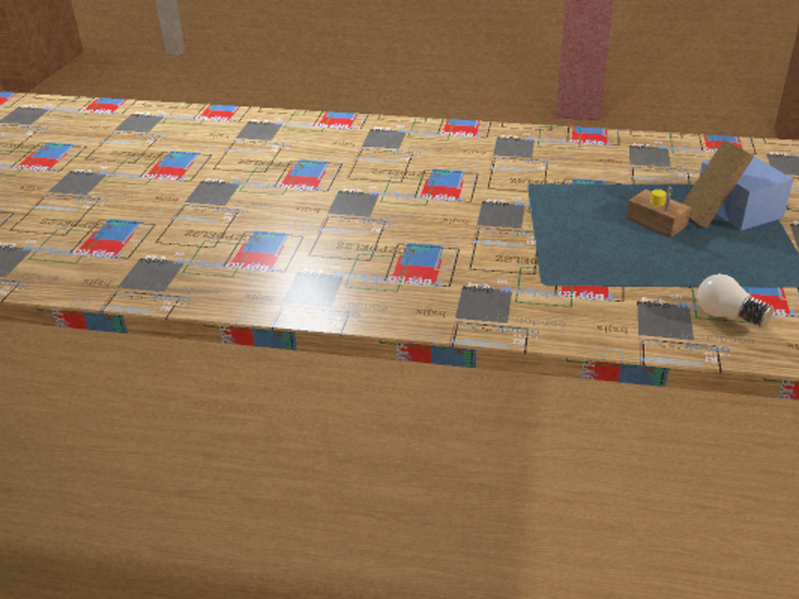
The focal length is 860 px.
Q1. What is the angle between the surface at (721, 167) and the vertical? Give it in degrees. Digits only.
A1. 32

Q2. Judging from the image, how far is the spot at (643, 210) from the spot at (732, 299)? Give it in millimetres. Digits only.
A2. 208

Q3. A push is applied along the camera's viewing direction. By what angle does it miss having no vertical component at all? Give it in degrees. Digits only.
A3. 36

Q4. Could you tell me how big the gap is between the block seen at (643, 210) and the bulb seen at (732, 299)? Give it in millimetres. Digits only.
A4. 128

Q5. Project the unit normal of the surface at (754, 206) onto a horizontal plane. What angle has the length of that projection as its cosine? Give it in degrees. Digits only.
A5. 1

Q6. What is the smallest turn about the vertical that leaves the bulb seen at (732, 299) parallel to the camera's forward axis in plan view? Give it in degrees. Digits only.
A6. 42

